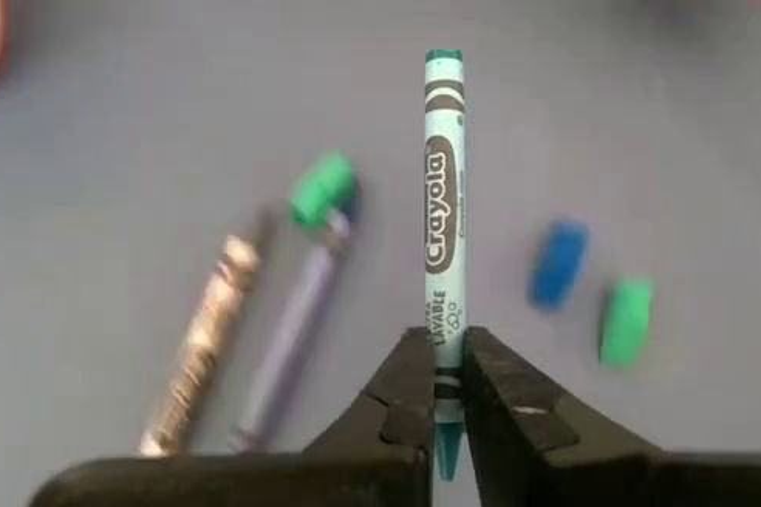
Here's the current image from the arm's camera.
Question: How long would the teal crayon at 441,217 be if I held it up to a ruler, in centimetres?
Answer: approximately 9.0 centimetres

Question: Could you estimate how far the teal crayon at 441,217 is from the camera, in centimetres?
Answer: approximately 10.5 centimetres

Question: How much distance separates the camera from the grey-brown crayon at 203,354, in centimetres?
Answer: approximately 14.1 centimetres

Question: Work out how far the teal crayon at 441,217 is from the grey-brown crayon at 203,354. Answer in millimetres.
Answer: approximately 81 millimetres

